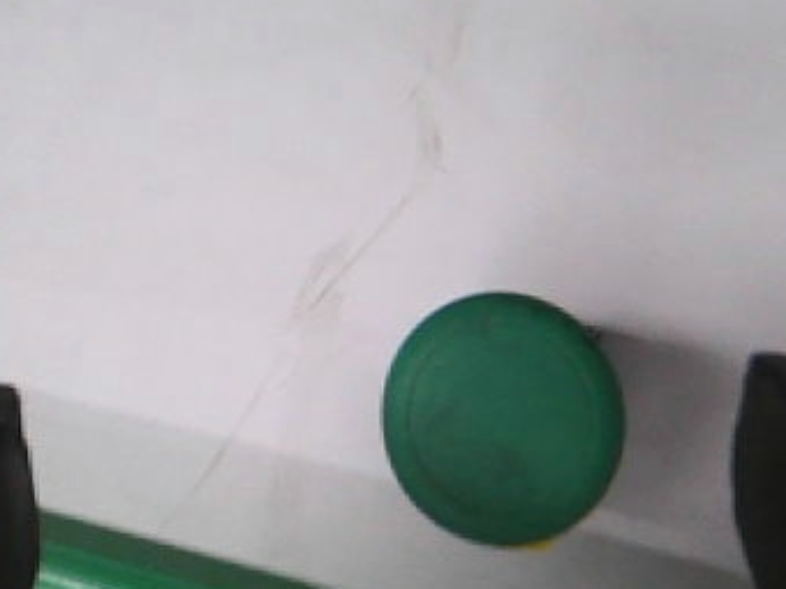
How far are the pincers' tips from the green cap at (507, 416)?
0.066 m
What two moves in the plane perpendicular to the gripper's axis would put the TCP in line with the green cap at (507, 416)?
right: 0.018 m, down: 0.032 m
